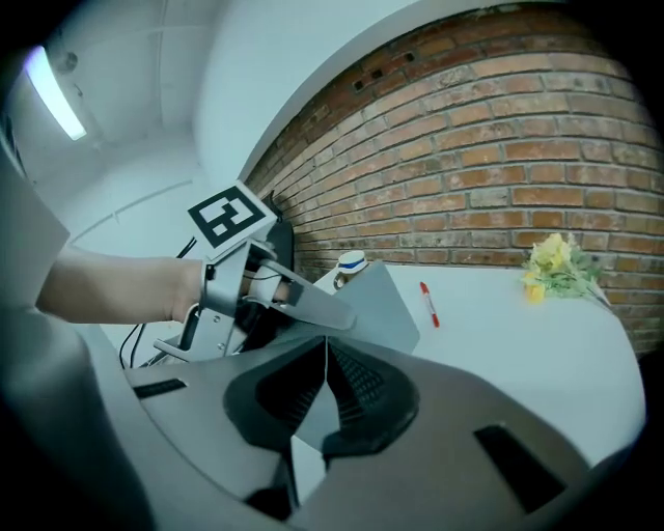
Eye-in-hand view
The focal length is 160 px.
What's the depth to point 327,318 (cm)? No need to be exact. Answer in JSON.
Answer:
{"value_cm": 14}
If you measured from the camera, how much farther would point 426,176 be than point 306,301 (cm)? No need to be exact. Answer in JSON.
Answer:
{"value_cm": 26}
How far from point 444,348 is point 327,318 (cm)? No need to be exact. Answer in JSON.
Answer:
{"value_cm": 21}
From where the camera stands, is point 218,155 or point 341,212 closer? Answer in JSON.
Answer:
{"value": "point 341,212"}
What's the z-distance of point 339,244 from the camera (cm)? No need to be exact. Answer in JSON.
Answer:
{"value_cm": 79}
